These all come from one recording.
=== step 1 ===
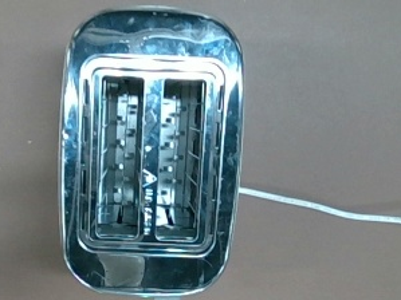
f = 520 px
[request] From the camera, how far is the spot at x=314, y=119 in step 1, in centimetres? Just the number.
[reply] 64.3
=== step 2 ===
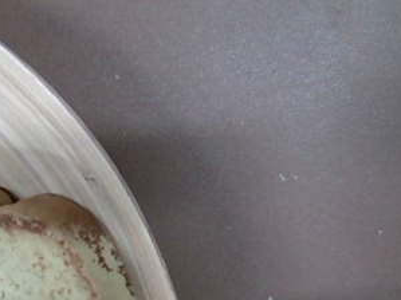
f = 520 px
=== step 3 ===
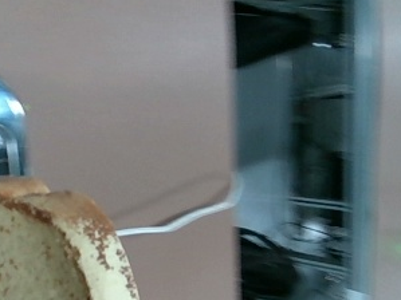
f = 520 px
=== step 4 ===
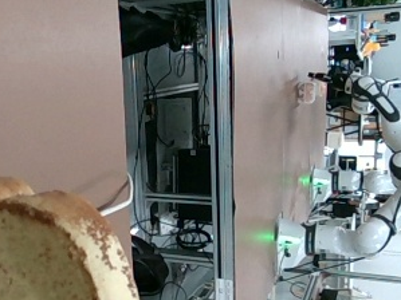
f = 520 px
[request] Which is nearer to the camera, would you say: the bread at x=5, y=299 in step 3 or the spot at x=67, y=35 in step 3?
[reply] bread at x=5, y=299 in step 3
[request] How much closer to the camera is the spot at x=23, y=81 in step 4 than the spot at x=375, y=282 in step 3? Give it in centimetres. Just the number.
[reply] 92.1
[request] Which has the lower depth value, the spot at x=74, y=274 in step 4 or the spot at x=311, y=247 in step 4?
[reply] spot at x=74, y=274 in step 4
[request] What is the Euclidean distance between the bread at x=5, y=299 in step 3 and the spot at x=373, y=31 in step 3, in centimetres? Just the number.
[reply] 134.5
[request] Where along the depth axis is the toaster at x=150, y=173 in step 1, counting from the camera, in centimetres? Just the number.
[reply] 44.8
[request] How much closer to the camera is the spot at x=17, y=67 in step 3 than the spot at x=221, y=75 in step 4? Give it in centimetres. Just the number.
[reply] 87.6
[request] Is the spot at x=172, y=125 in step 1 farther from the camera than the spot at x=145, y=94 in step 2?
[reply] yes
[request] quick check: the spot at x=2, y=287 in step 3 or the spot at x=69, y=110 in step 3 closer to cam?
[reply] spot at x=2, y=287 in step 3
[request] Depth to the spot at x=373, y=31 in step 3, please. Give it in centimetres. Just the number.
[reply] 136.6
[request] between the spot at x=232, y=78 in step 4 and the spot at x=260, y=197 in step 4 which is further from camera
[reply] spot at x=260, y=197 in step 4
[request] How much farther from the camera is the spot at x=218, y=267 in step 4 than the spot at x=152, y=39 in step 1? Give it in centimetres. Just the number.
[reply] 109.6
